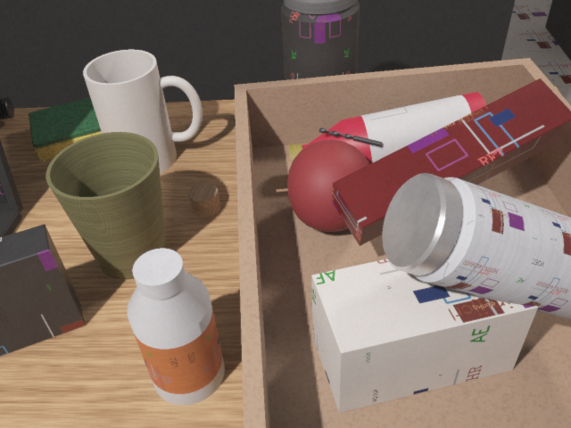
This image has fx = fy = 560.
How far away does the jar at [505, 249] sit from the point where this was shot? (Unit: centimetres) Roughly is fine. 32 cm
the depth at the box at [12, 291]? (Unit: centimetres) Roughly is fine. 40 cm
Find which of pixel [366, 67] and pixel [335, 159] lies farther from the camera. Pixel [366, 67]
distance from camera to the mug at [138, 100]? (Unit: centimetres) Roughly is fine. 53 cm
Guess how far pixel [92, 278] is from the lens. (Unit: centimetres) Roughly is fine. 49 cm
Looking at this photo, is pixel [465, 344] or pixel [18, 224] farther from where the picture was taken? Pixel [18, 224]
What distance is pixel [493, 346] from the camera at? (Unit: centimetres) Roughly is fine. 37 cm
camera to pixel [323, 37] distance pls
(Unit: centimetres) Roughly is fine. 55 cm
